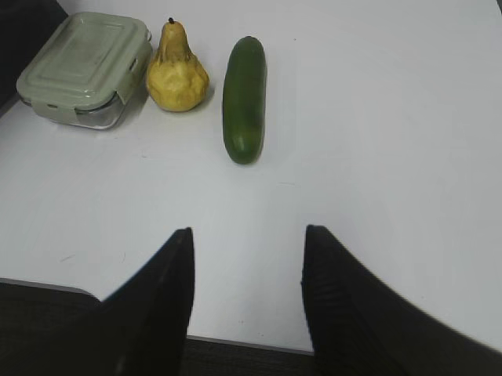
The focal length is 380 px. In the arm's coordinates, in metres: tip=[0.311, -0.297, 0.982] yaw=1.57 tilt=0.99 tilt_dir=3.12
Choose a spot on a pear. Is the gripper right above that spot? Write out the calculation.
Pear: at (176, 77)
Going straight down, the gripper lands at: (238, 352)
Gap right in the picture ≈ -0.064 m
Gap up in the picture ≈ 0.255 m
Picture right, in the arm's axes = (cos(yaw), sin(yaw)) = (cos(1.57), sin(1.57)) = (0.001, 1.000)
Picture up, in the arm's axes = (-sin(yaw), cos(yaw)) = (-1.000, 0.001)
Move = gap right × picture right + gap up × picture up = -0.064 × (0.001, 1.000) + 0.255 × (-1.000, 0.001) = (-0.255, -0.064) m
New position = tip + move = (0.311, -0.297) + (-0.255, -0.064) = (0.056, -0.361) m
Distance to move = √((-0.255)² + (-0.064)²) = 0.263 m
Lined up (within 0.02 m)? 0.263 ≥ 0.02, so no
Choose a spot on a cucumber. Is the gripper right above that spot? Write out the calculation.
Cucumber: at (243, 107)
Going straight down, the gripper lands at: (238, 352)
Gap right in the picture ≈ 0.005 m
Gap up in the picture ≈ 0.225 m
Picture right, in the arm's axes = (cos(yaw), sin(yaw)) = (cos(1.57), sin(1.57)) = (0.001, 1.000)
Picture up, in the arm's axes = (-sin(yaw), cos(yaw)) = (-1.000, 0.001)
Move = gap right × picture right + gap up × picture up = 0.005 × (0.001, 1.000) + 0.225 × (-1.000, 0.001) = (-0.225, 0.005) m
New position = tip + move = (0.311, -0.297) + (-0.225, 0.005) = (0.086, -0.292) m
Distance to move = √((-0.225)² + 0.005²) = 0.225 m
Lined up (within 0.02 m)? 0.225 ≥ 0.02, so no
